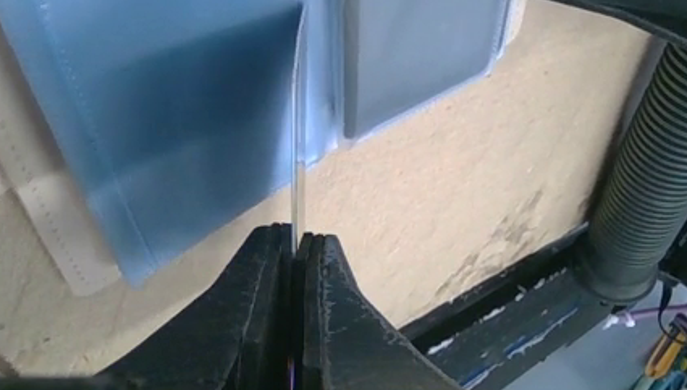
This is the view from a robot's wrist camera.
- between the spot at [243, 175] and the spot at [461, 139] which is further from camera
- The spot at [461, 139]
- Judging by depth only, is the spot at [558, 340] nearer to the viewer than the spot at [99, 141]? Answer yes or no.
- No
- In terms of depth, which comes first from the camera: the spot at [545, 256] or the spot at [185, 89]?
- The spot at [185, 89]
- Taking 510 mm as the threshold, is the spot at [349, 233] beyond it from the camera? Answer yes or no.
- No
- How far would I have to move to get from the spot at [545, 256] to the spot at [461, 139] in a straight line in millimeters? Roughly is fine.
- Around 181 mm
